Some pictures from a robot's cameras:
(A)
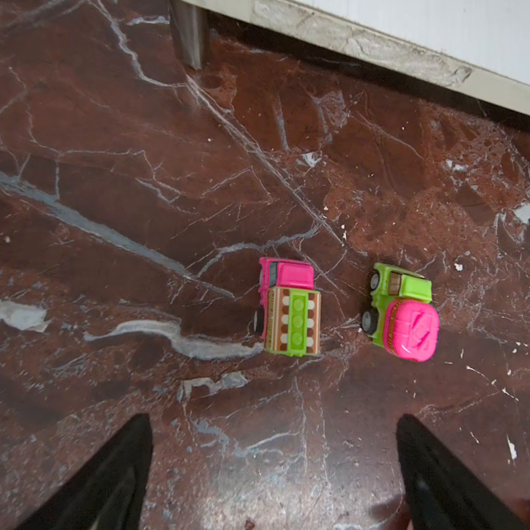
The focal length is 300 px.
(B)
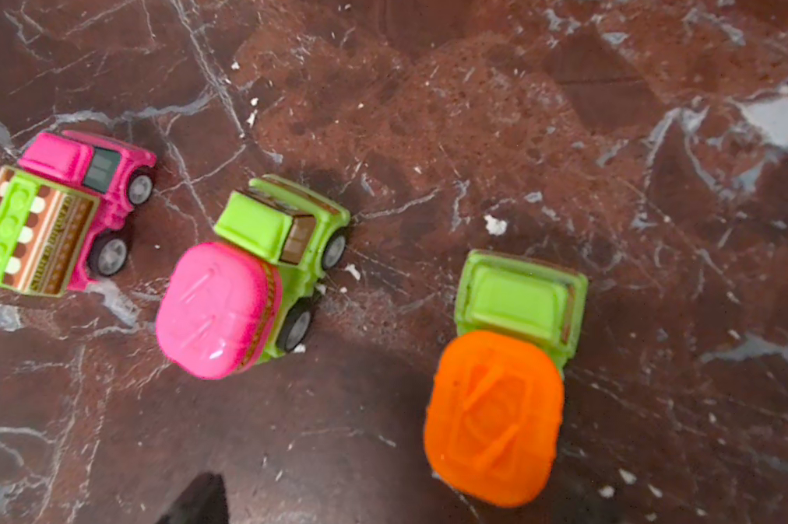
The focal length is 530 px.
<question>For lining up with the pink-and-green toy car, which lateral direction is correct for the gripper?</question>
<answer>left</answer>
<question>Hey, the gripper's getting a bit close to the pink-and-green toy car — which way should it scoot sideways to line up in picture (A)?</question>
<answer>right</answer>
